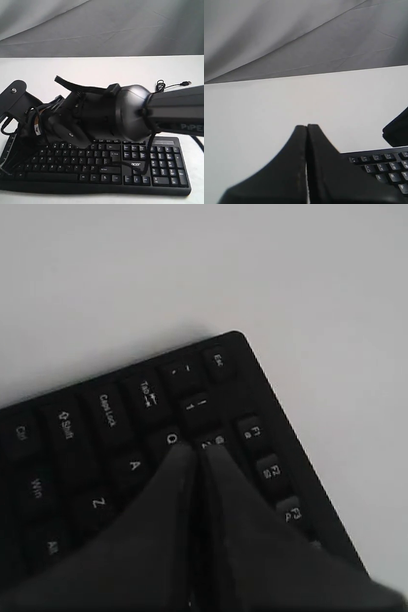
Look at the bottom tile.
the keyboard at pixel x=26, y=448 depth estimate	20.4 cm
